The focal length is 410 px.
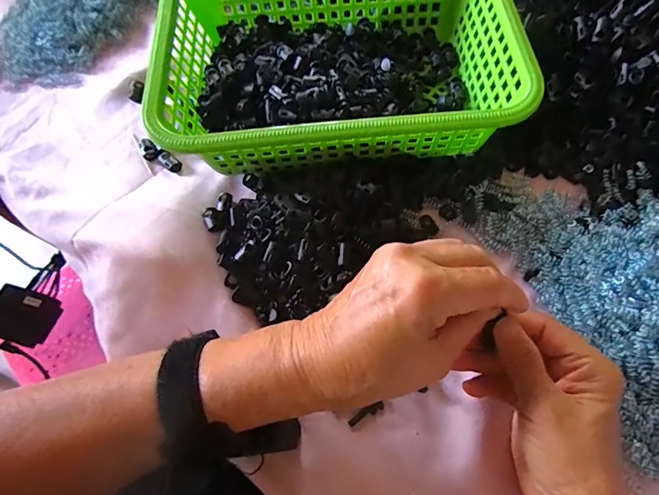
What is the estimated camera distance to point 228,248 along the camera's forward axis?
34.2 cm

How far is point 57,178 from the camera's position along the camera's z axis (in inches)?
15.58

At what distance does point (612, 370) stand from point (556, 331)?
0.04 m

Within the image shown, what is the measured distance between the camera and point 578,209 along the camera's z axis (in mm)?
339

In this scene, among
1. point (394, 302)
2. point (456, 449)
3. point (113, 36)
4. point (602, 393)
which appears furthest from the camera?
point (113, 36)

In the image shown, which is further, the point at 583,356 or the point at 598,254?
the point at 598,254

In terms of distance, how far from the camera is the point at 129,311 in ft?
1.07

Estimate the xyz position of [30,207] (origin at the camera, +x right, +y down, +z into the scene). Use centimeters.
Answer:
(-26.6, -3.6, 39.0)

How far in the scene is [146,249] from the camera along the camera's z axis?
1.096 feet

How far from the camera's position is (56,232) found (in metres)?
0.37

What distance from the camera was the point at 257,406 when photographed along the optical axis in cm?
21.6

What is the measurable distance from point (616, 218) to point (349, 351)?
26.5cm

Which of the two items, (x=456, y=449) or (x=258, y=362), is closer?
(x=258, y=362)

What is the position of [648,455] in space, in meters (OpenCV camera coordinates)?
(0.213, 0.138, 0.259)

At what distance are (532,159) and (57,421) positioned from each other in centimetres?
39.5

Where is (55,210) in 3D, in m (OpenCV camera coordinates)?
(-0.238, -0.032, 0.379)

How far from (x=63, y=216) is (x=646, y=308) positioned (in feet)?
1.54

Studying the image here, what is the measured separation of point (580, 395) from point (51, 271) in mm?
766

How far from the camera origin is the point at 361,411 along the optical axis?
0.29 metres

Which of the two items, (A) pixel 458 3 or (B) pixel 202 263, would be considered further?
(A) pixel 458 3

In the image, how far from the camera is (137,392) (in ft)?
0.72

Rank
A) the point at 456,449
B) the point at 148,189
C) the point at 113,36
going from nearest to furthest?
the point at 456,449
the point at 148,189
the point at 113,36

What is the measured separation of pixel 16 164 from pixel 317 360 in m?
0.37
